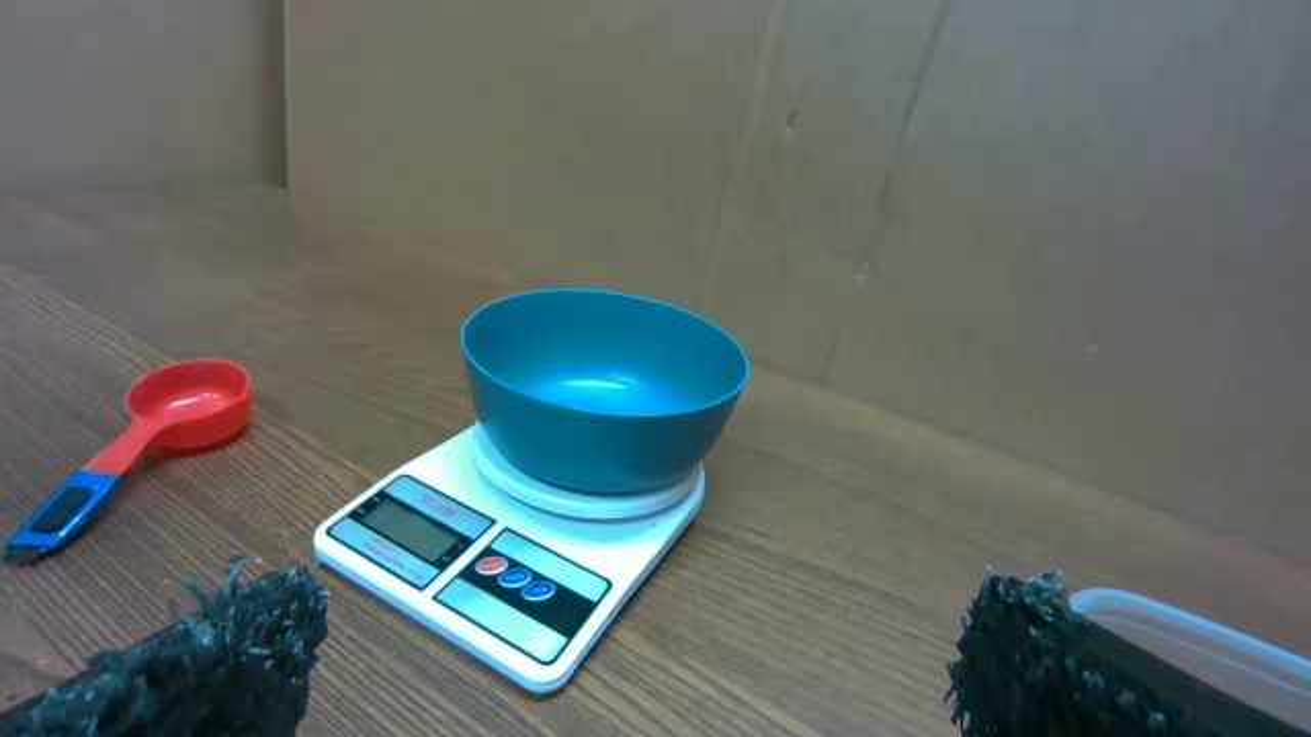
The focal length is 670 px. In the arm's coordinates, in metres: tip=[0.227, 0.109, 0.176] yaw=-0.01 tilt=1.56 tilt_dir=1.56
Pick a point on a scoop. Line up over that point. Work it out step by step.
Scoop: pixel (189, 400)
Spot straight below the gripper: below the picture
Offset right in the picture ≈ -0.267 m
Offset up in the picture ≈ 0.294 m
Picture right, in the arm's axes = (cos(yaw), sin(yaw)) = (cos(-0.01), sin(-0.01)) = (1.000, -0.010)
Picture up, in the arm's axes = (-sin(yaw), cos(yaw)) = (0.010, 1.000)
Move = offset right × picture right + offset up × picture up = -0.267 × (1.000, -0.010) + 0.294 × (0.010, 1.000) = (-0.264, 0.297) m
Goal = tip + move = (0.227, 0.109) + (-0.264, 0.297) = (-0.037, 0.406) m
Distance to move = √((-0.264)² + 0.297²) = 0.397 m
Lined up before moving (within 0.02 m)? 0.397 ≥ 0.02, so no
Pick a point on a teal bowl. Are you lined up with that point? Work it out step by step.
Teal bowl: pixel (607, 371)
Spot straight below the gripper: below the picture
Offset right in the picture ≈ -0.010 m
Offset up in the picture ≈ 0.352 m
Picture right, in the arm's axes = (cos(yaw), sin(yaw)) = (cos(-0.01), sin(-0.01)) = (1.000, -0.010)
Picture up, in the arm's axes = (-sin(yaw), cos(yaw)) = (0.010, 1.000)
Move = offset right × picture right + offset up × picture up = -0.010 × (1.000, -0.010) + 0.352 × (0.010, 1.000) = (-0.006, 0.352) m
Goal = tip + move = (0.227, 0.109) + (-0.006, 0.352) = (0.221, 0.461) m
Distance to move = √((-0.006)² + 0.352²) = 0.352 m
Lined up (within 0.02 m)? 0.352 ≥ 0.02, so no
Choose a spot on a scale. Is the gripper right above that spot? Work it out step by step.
Scale: pixel (513, 561)
Spot straight below the gripper: below the picture
Offset right in the picture ≈ -0.042 m
Offset up in the picture ≈ 0.188 m
Picture right, in the arm's axes = (cos(yaw), sin(yaw)) = (cos(-0.01), sin(-0.01)) = (1.000, -0.010)
Picture up, in the arm's axes = (-sin(yaw), cos(yaw)) = (0.010, 1.000)
Move = offset right × picture right + offset up × picture up = -0.042 × (1.000, -0.010) + 0.188 × (0.010, 1.000) = (-0.040, 0.188) m
Goal = tip + move = (0.227, 0.109) + (-0.040, 0.188) = (0.187, 0.297) m
Distance to move = √((-0.040)² + 0.188²) = 0.192 m
Lined up (within 0.02 m)? 0.192 ≥ 0.02, so no
